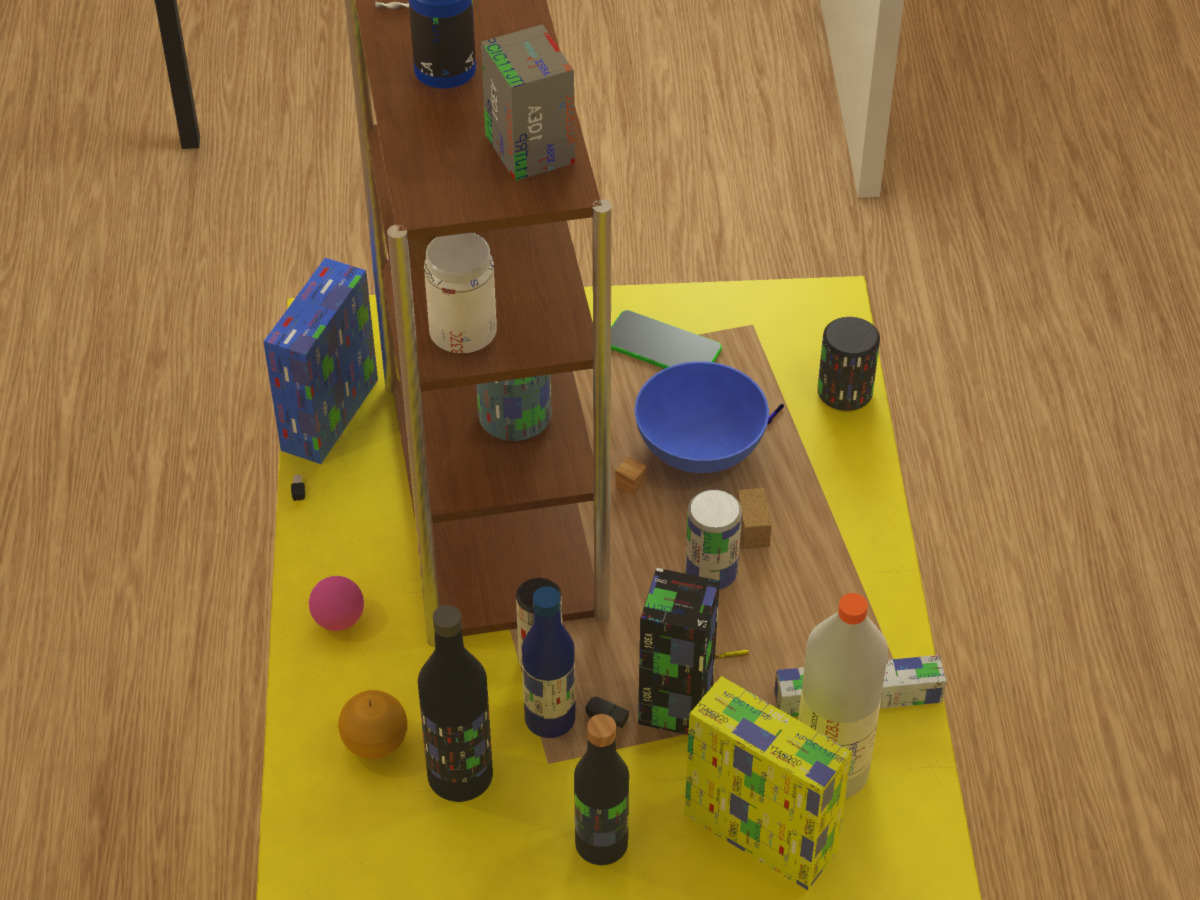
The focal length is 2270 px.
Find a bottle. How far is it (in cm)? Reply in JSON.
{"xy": [455, 714], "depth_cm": 247.3}
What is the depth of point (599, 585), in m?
2.718
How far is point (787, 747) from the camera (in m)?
2.409
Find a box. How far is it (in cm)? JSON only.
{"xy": [765, 782], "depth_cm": 243.3}
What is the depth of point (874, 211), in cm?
414.3
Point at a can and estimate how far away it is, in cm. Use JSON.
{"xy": [713, 536], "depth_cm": 272.0}
